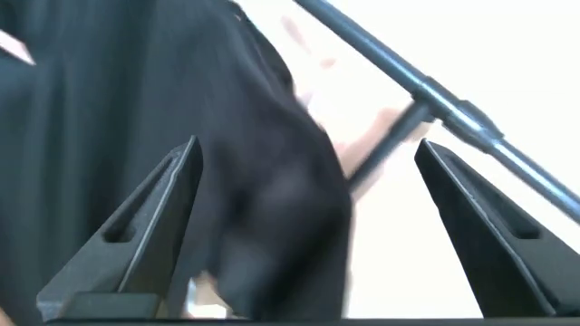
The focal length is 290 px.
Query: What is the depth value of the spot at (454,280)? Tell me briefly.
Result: 21.2 inches, roughly.
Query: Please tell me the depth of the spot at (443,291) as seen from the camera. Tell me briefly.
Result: 21.8 inches.
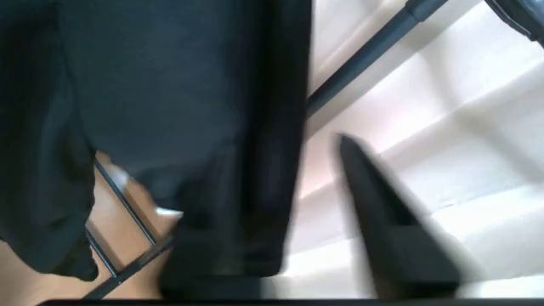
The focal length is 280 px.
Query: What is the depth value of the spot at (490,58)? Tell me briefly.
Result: 14.3 inches, roughly.
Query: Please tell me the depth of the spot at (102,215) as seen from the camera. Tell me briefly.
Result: 38.6 inches.
